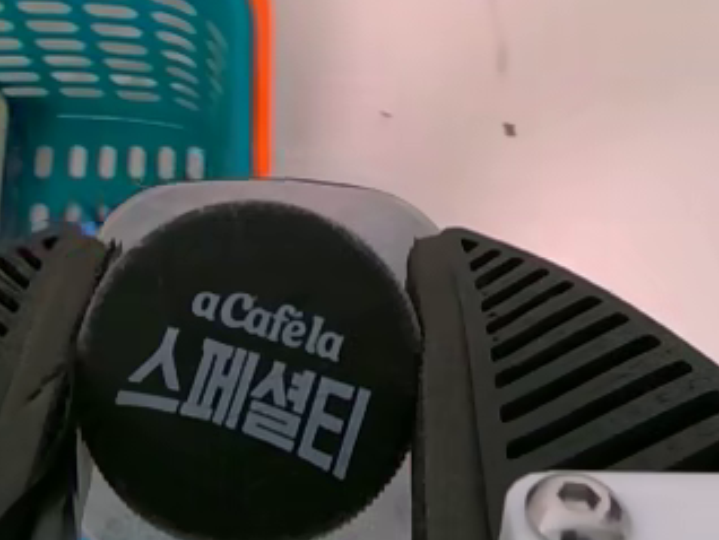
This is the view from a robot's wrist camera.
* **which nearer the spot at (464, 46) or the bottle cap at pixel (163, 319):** bottle cap at pixel (163, 319)
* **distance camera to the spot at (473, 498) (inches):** 3.1
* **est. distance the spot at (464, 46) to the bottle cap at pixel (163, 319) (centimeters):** 34.3
